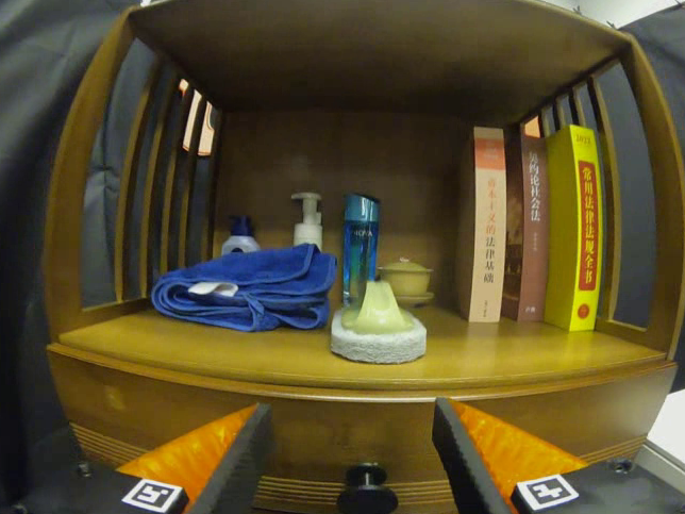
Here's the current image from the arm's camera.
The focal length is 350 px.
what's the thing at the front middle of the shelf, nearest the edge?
a scrubbing sponge with a pale green handle
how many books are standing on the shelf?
there are three books on the shelf.
What's the camera depth reading for the spot at 510,392? Round it.
Approximately 8 inches.
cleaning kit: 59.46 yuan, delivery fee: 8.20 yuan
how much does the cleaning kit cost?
the cleaning kit costs 59.46 yuan.
Tell me how far into the scene the dark round knob at 367,491 sits, measured from the camera. Round it.
Maybe 7 inches.
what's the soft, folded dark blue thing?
a towel
How much depth separates the spot at 256,355 from the lidded cup at 405,278? Round it.
It's 9 inches deeper.
